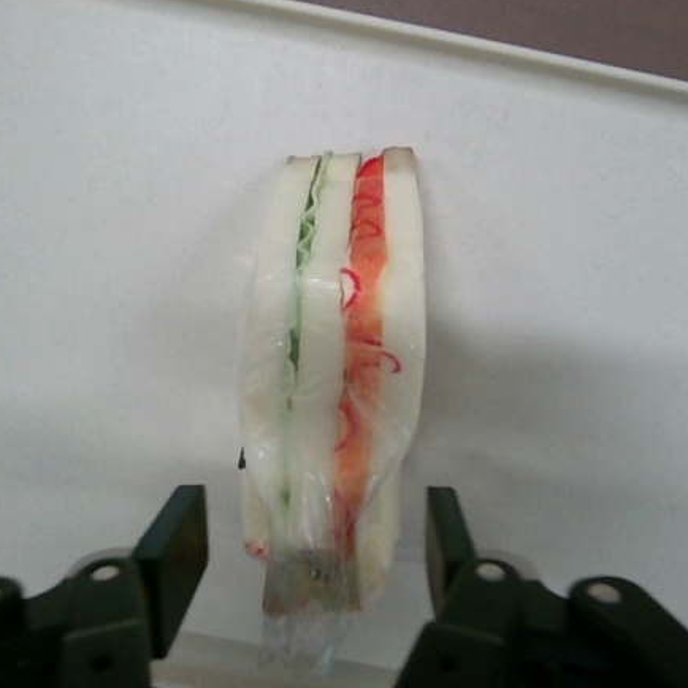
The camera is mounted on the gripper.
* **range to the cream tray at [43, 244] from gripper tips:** 5.9 inches
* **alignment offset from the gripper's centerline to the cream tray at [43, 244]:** left by 4.3 inches, up by 2.6 inches
